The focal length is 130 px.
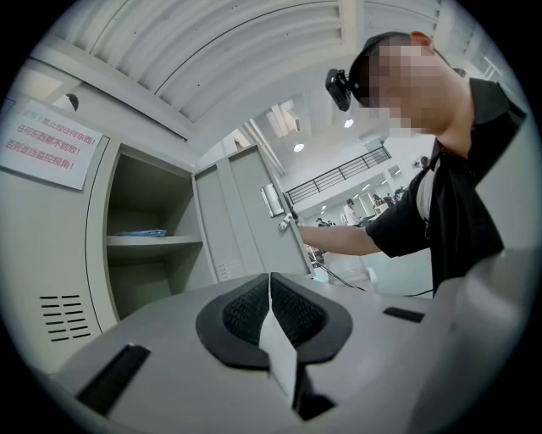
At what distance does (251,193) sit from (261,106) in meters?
1.081

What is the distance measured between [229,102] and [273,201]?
119.8cm

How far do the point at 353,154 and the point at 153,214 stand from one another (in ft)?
24.322

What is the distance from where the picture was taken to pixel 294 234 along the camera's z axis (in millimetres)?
330

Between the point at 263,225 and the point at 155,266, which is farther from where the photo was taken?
the point at 155,266

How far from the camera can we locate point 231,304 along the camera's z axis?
0.211ft

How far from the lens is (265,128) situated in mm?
3927

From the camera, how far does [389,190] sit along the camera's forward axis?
4993mm

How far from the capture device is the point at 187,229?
0.452m

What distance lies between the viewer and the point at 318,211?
6.226 meters

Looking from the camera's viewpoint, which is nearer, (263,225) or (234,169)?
(263,225)

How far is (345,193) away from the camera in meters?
5.738

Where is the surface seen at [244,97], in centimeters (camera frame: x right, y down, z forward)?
(-22.4, -100.7, 85.6)

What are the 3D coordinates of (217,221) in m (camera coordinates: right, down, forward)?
(-0.161, 0.022, 0.369)

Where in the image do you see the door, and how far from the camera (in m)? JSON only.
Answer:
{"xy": [246, 220], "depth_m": 0.352}

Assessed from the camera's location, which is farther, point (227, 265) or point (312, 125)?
point (312, 125)

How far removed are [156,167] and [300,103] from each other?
4749 millimetres

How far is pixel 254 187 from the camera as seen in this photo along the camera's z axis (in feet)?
1.226
